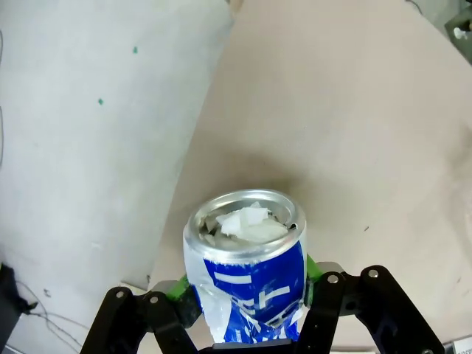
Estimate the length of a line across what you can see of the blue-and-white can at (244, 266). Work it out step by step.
Actual size ≈ 5.3 cm
Opposite edges: (186, 266), (305, 266)
Size in pixels = 305 - 186 = 119 px
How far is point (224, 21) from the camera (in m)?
0.846
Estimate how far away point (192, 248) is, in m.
0.108
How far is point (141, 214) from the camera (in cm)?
113.0
